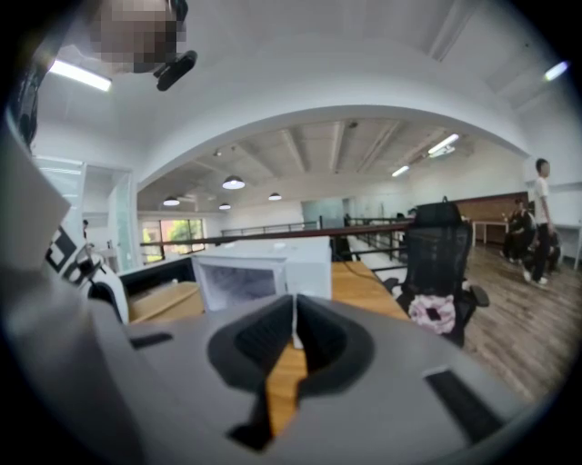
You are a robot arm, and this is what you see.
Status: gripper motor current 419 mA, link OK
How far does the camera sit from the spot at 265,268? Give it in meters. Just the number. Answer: 0.32
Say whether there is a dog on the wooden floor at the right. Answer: No, there is no dog on the floor.
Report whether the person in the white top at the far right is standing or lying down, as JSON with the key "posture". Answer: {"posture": "standing"}
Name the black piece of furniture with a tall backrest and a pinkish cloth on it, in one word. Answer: Chair
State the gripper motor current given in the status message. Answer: 419 mA
